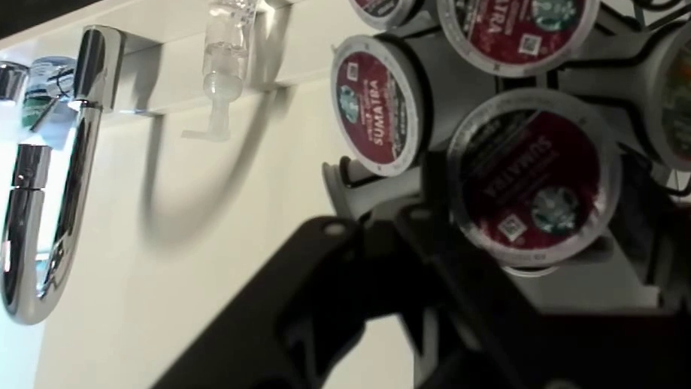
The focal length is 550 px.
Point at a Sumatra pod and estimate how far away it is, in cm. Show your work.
Position in the image: (534, 186)
Edges: (528, 88), (543, 267)
Apparent span = sqrt((543 - 528)^2 + (267 - 88)^2) = 180 px
Physical span ≈ 5.0 cm
Depth = focal length * physical span / apparent span = 550 * 5.0 / 180 = 15.3 cm
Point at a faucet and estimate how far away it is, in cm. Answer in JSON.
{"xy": [77, 177], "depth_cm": 69.6}
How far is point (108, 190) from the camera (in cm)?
81.2
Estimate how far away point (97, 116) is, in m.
0.731
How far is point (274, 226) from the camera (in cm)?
65.0
